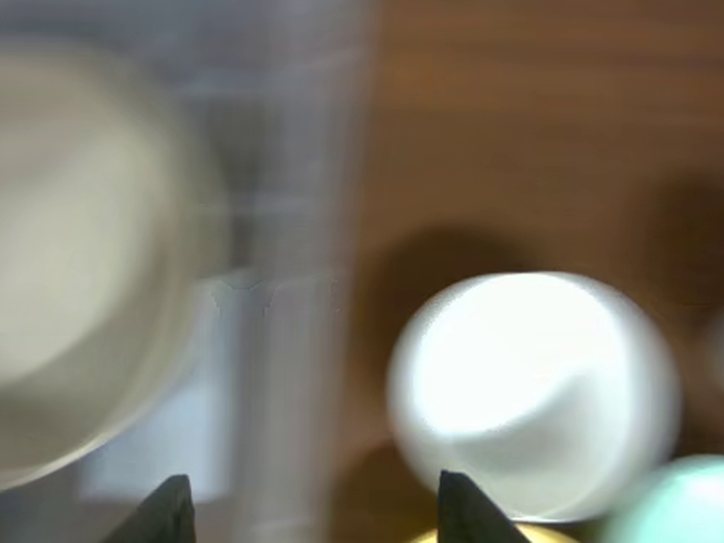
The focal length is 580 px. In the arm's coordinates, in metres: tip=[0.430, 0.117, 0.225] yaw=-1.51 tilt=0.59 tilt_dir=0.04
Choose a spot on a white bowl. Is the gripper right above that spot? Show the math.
White bowl: pixel (531, 395)
Spot straight below the gripper: (300, 425)
Offset right in the image ≈ 0.129 m
Offset up in the image ≈ 0.016 m
Image right, in the arm's axes = (cos(yaw), sin(yaw)) = (cos(-1.51), sin(-1.51)) = (0.061, -0.998)
Image up, in the arm's axes = (-sin(yaw), cos(yaw)) = (0.998, 0.061)
Move = offset right × image right + offset up × image up = 0.129 × (0.061, -0.998) + 0.016 × (0.998, 0.061) = (0.024, -0.128) m
Target = tip + move = (0.430, 0.117) + (0.024, -0.128) = (0.454, -0.011) m
Distance to move = √(0.024² + (-0.128)²) = 0.130 m
Lined up (within 0.02 m)? 0.130 ≥ 0.02, so no
